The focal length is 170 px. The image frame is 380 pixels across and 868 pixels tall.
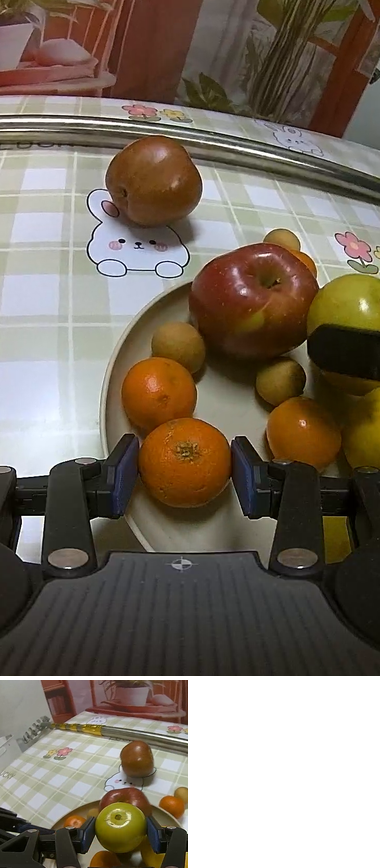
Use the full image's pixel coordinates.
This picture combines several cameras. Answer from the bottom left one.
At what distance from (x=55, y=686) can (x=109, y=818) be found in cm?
88.2

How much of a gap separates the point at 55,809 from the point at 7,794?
0.156 metres

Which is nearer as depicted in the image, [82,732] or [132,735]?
[132,735]

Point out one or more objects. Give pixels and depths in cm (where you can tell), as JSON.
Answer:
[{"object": "small longan", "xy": [183, 794], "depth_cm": 22.9}, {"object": "red apple", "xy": [124, 798]}, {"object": "tangerine", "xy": [171, 806], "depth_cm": 21.1}, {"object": "green apple", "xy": [120, 827], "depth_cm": 12.0}]

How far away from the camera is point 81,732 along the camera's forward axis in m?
0.525

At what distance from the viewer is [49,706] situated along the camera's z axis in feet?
3.061

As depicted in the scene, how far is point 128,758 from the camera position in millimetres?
289

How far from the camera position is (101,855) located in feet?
0.577

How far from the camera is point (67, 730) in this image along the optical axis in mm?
563

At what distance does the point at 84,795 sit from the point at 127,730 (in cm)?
20.2

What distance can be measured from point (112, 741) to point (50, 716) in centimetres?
73.1

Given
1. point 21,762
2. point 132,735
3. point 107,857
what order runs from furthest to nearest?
point 21,762 → point 132,735 → point 107,857

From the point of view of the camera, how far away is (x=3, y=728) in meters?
1.378

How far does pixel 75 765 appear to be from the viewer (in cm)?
39.4

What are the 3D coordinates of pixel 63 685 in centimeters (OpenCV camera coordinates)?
(-16.8, -44.4, 79.4)

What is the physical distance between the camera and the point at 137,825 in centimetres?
12.2

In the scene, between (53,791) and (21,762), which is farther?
(21,762)

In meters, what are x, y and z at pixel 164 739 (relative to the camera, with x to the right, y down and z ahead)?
(0.151, -0.076, 0.349)
